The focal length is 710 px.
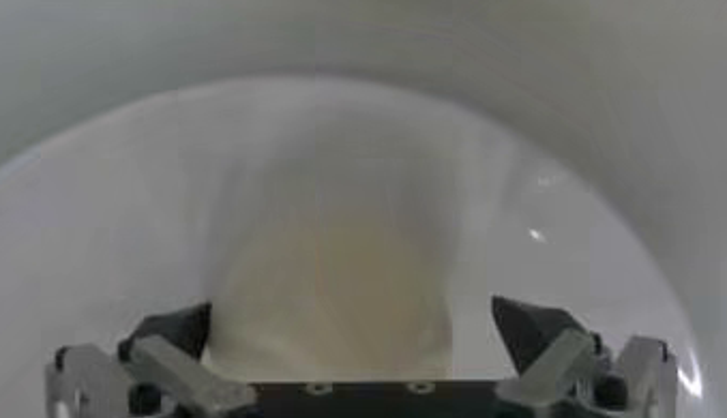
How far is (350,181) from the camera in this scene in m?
0.232

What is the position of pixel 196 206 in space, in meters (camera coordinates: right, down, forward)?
(-0.052, -0.001, 0.218)

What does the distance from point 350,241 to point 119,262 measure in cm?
7.2

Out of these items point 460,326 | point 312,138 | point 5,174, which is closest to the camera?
point 5,174

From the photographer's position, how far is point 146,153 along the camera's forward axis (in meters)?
0.209

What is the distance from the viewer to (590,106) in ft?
0.880

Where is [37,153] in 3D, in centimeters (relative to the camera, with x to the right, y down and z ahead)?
(-9.4, -1.6, 19.8)

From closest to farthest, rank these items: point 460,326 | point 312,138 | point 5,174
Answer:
point 5,174 < point 312,138 < point 460,326

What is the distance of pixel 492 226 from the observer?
0.249 metres

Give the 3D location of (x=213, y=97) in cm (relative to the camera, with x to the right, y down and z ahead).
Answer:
(-4.6, -3.4, 21.1)

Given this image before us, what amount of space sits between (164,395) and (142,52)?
0.111m

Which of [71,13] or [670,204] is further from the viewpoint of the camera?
[670,204]

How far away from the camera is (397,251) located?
0.237 meters

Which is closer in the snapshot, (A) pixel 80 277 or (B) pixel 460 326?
(A) pixel 80 277

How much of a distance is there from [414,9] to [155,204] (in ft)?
0.362

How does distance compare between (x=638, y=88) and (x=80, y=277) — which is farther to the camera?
(x=638, y=88)

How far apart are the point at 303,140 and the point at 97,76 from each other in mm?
67

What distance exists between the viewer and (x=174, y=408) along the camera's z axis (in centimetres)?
15.3

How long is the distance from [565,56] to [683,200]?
0.075 m

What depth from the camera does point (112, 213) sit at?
209mm

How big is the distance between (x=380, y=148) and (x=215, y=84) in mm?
57

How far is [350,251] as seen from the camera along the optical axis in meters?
0.230

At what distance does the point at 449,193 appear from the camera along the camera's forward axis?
0.796 feet
